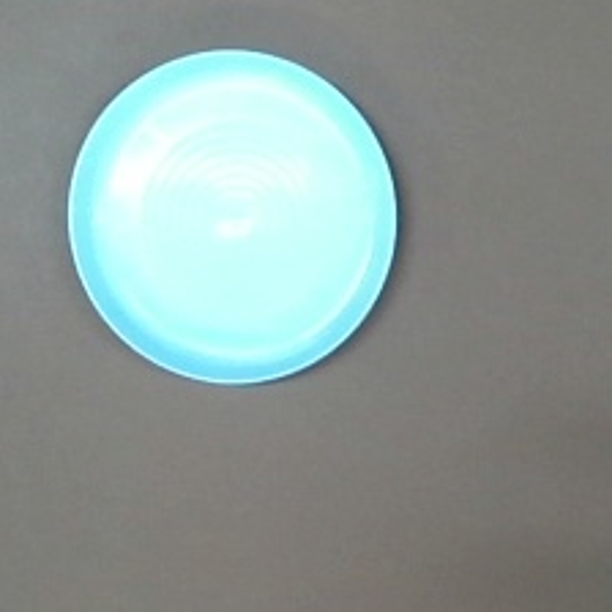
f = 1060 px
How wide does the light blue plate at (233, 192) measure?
18.4 cm.

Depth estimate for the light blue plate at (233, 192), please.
60.3 cm.

